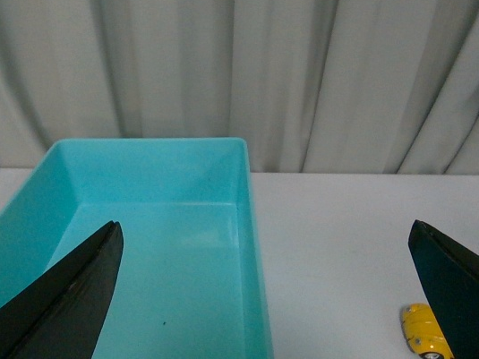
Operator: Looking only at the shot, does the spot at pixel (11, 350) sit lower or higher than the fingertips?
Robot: lower
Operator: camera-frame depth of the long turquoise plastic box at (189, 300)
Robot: 367mm
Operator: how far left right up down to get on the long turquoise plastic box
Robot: left: 48mm / down: 249mm
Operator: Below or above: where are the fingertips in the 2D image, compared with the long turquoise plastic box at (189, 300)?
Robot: above
